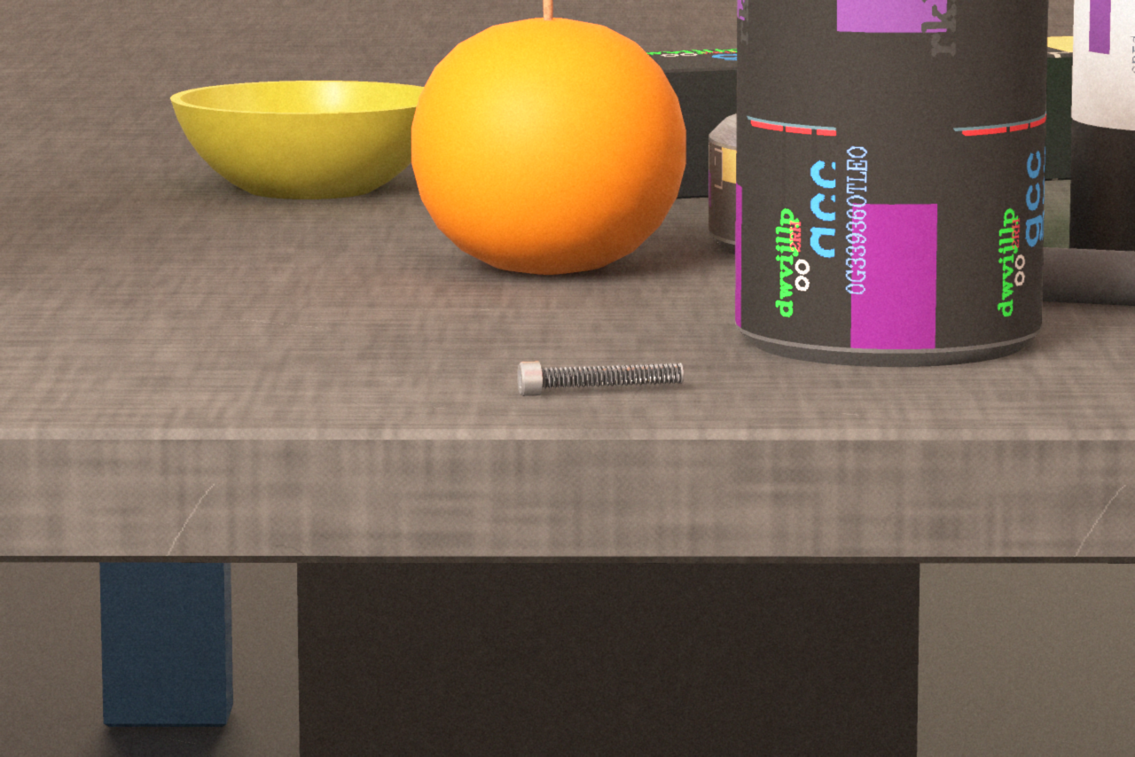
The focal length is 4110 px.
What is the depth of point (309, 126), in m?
1.207
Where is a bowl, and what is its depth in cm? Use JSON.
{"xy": [301, 139], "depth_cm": 121.0}
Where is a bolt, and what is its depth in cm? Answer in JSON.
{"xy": [594, 376], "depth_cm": 93.1}
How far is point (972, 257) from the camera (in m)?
0.960
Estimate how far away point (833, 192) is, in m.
0.957
